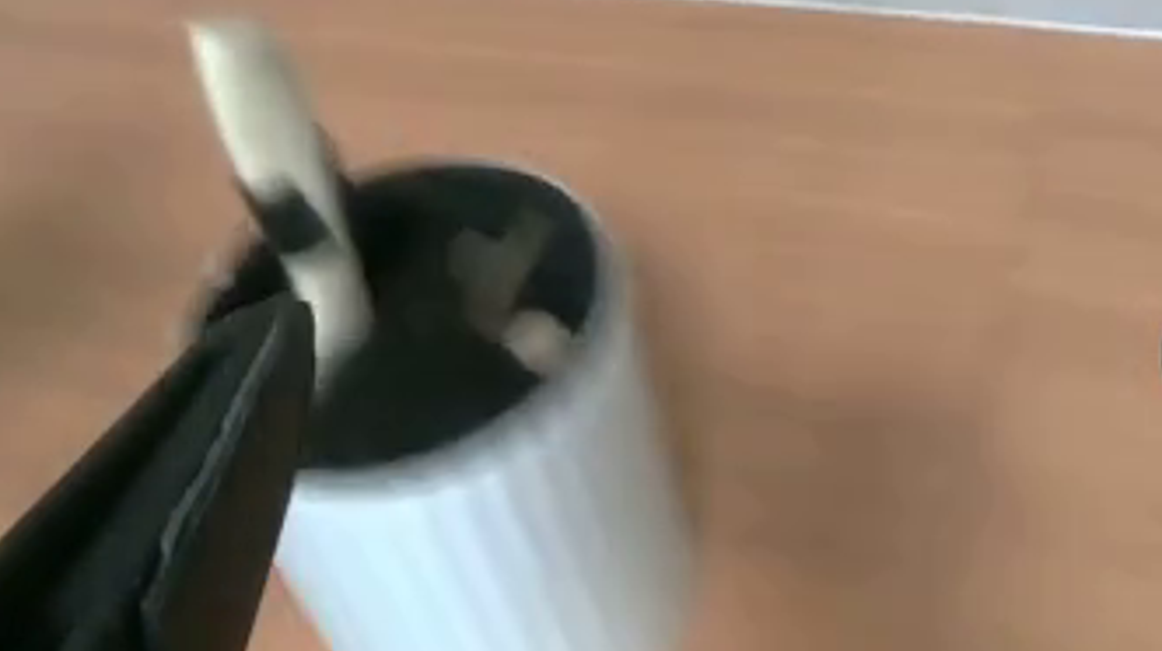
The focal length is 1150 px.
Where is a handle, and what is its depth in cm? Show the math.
Pixel: (264, 141)
Edges: (253, 210), (341, 174)
Apparent size = sqrt((341 - 253)^2 + (210 - 174)^2) = 95 px
Real size: about 2.6 cm
Depth = focal length * real size / apparent size = 1150 * 2.6 / 95 = 31.5 cm
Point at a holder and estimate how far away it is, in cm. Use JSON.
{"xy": [474, 516], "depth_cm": 36.0}
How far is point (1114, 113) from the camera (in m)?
0.662
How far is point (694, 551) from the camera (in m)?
0.504
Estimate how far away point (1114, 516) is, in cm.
49.6
